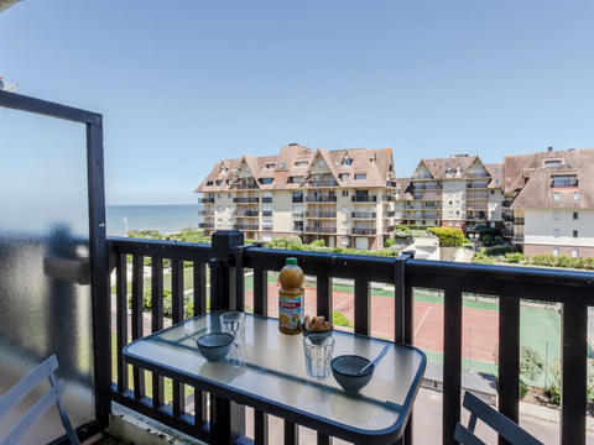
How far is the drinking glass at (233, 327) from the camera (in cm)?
87.7
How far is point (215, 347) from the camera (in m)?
0.771
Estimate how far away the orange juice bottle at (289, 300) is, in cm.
89.5
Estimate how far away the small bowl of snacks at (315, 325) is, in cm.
87.0
